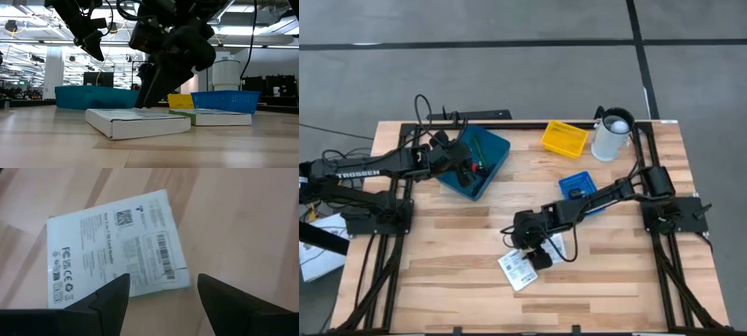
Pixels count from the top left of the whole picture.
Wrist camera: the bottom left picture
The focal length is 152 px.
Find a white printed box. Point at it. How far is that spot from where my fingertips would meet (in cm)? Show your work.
Where the fingertips would meet: pixel (164, 278), depth ≈ 10.9 cm
White printed box: pixel (117, 242), depth ≈ 12.4 cm
Forward = object depth − fingertip depth = 12.4 − 10.9 = 1.5 cm
Right of the fingertips ≈ -3.8 cm
Down from the fingertips ≈ -2.7 cm
Straight-line distance = √(forward² + right² + down²) = √(1.5² + (-3.8)² + (-2.7)²) = 4.9 cm
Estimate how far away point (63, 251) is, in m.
0.129
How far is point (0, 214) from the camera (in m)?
0.169
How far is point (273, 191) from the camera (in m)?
0.135
